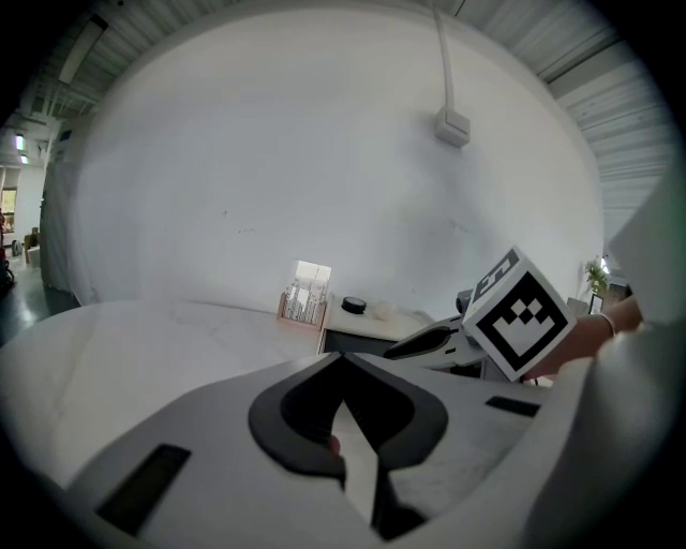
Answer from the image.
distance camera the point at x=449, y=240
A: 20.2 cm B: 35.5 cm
B

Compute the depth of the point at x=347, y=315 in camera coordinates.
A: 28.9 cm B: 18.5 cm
A

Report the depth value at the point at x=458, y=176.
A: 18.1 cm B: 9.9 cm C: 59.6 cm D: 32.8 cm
D

